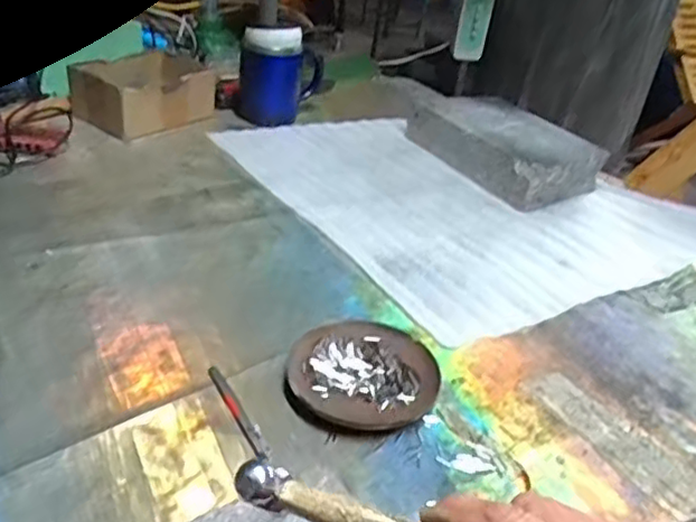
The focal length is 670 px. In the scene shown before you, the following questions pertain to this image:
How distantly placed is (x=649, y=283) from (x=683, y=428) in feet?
0.707

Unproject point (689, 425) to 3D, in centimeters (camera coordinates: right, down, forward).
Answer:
(26.7, 12.8, 52.3)

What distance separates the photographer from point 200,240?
684mm

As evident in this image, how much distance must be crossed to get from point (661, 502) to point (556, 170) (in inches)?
17.33

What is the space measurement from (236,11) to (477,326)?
95.1 centimetres

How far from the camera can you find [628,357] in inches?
23.00

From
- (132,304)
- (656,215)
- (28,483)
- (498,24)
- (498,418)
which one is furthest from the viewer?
(498,24)

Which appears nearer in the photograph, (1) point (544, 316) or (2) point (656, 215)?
(1) point (544, 316)

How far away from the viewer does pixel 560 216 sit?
808mm

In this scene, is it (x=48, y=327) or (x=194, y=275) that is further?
(x=194, y=275)

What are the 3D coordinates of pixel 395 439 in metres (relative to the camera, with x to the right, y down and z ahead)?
(0.034, 0.127, 0.477)

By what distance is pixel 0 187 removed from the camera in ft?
2.339

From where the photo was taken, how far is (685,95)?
6.862ft

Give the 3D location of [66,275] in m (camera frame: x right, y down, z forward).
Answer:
(-0.252, 0.013, 0.600)

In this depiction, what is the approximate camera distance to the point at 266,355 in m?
0.523

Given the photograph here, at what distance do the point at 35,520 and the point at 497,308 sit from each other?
404 millimetres

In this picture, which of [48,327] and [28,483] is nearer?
[28,483]

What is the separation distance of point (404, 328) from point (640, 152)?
2.079 m

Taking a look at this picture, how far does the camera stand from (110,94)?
0.832 m

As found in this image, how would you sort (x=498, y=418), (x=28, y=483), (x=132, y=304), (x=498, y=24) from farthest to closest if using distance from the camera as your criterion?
(x=498, y=24) > (x=132, y=304) > (x=498, y=418) > (x=28, y=483)

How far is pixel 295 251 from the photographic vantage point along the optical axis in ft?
2.210

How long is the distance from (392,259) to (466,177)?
242 millimetres

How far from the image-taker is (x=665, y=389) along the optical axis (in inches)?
21.83
